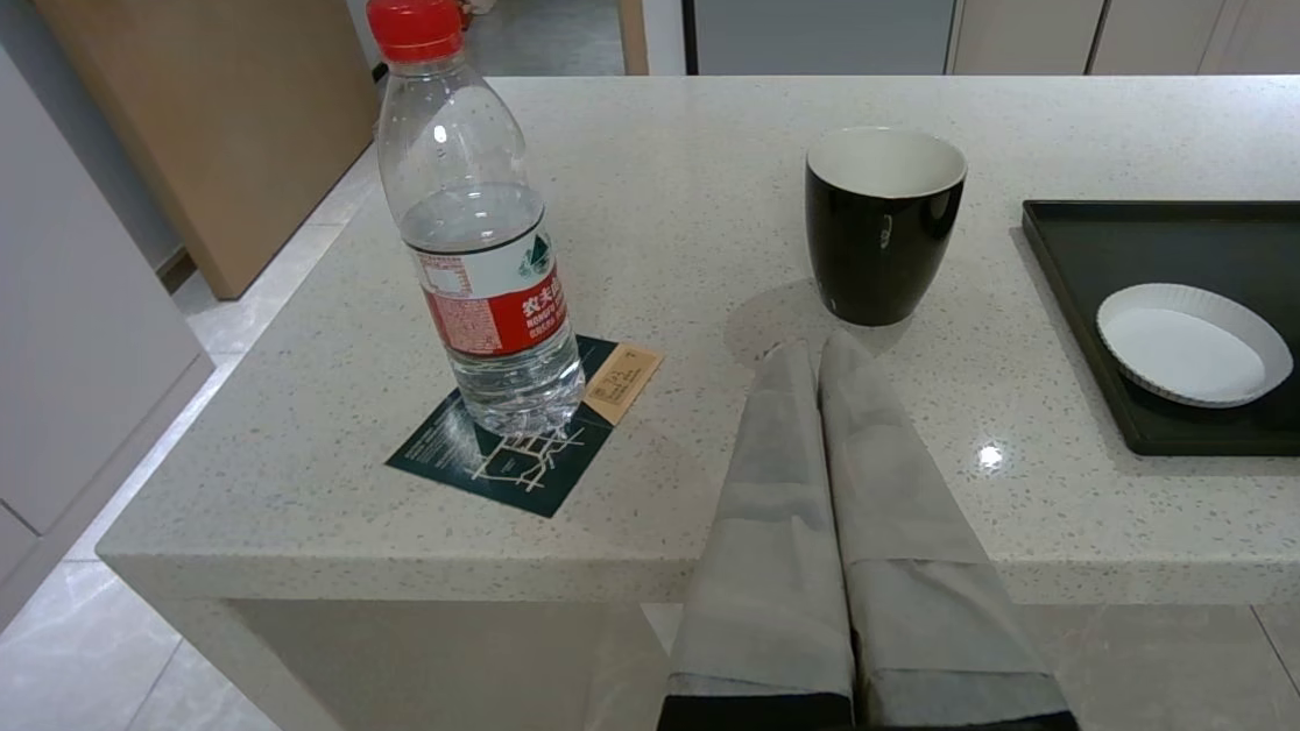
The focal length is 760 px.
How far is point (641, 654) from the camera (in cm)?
116.3
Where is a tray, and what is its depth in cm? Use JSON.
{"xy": [1295, 257], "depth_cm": 51.9}
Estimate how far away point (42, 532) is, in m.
1.152
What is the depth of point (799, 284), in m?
0.505
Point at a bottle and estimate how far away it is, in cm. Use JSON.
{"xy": [451, 147], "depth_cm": 29.8}
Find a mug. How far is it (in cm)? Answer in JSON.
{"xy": [887, 172], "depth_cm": 46.9}
